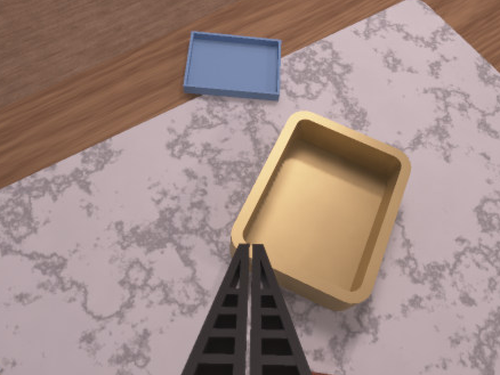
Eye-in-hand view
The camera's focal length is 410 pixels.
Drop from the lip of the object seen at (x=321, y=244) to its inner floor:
3.2 cm
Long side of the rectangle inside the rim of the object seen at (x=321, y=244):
12.1 cm
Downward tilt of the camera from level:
65 deg
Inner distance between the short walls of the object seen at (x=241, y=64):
8.7 cm
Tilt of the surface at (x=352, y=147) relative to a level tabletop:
90 deg
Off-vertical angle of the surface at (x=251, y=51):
90 deg
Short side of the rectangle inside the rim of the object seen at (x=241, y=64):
6.4 cm
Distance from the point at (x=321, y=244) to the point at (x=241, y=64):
19.9 cm
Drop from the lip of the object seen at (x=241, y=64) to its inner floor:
0.8 cm
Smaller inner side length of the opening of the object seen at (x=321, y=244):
9.3 cm
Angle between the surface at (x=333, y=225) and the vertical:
90 deg
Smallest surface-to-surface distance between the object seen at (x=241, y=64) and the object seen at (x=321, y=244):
4.1 cm
